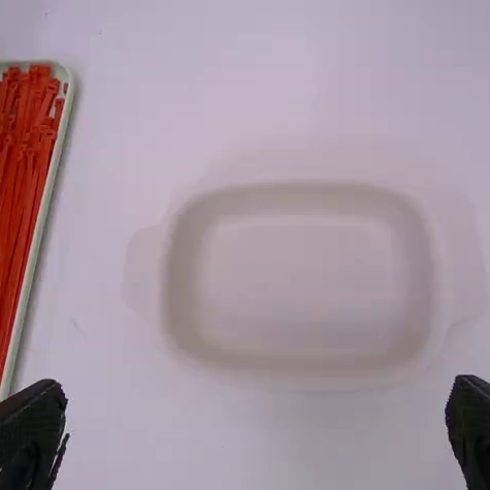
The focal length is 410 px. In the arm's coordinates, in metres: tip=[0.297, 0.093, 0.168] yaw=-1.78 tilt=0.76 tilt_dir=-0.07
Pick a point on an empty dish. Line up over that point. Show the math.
Empty dish: pixel (301, 280)
Where the gripper would land: (296, 384)
Error right in the image ~ 0.006 m
Error up in the image ~ 0.075 m
Image right, in the arm's axes = (cos(yaw), sin(yaw)) = (cos(-1.78), sin(-1.78)) = (-0.208, -0.978)
Image up, in the arm's axes = (-sin(yaw), cos(yaw)) = (0.978, -0.208)
Move = error right * image right + error up * image up = 0.006 * (-0.208, -0.978) + 0.075 * (0.978, -0.208) = (0.072, -0.021) m
Target = tip + move = (0.297, 0.093) + (0.072, -0.021) = (0.369, 0.072) m
Length of the move = sqrt(0.072**2 + (-0.021)**2) = 0.075 m
Lined up already (within 0.02 m)? 0.075 >= 0.02, so no
